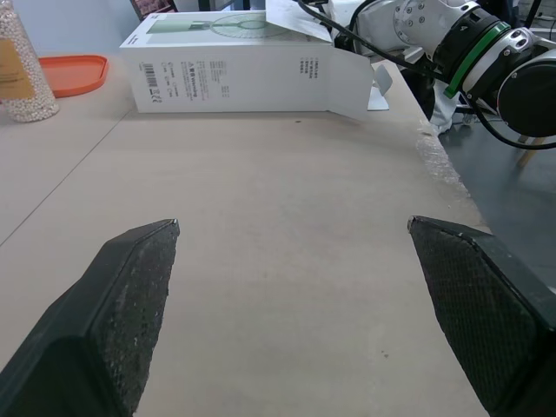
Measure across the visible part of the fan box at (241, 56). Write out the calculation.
Physical size ≈ 27.4 cm
Edges: (122, 54), (367, 60)
Size in the image = √((367 − 122)² + (60 − 54)²) = 245 px
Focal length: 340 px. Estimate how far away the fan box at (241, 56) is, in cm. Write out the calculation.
Distance = focal length × physical size / size in the image = 340 × 27.4 / 245 = 38.0 cm
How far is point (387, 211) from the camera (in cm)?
30.3
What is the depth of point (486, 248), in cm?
7.2
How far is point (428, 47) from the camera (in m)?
0.339
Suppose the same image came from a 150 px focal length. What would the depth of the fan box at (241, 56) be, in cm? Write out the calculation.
Distance = focal length × physical size / size in the image = 150 × 27.4 / 245 = 16.8 cm
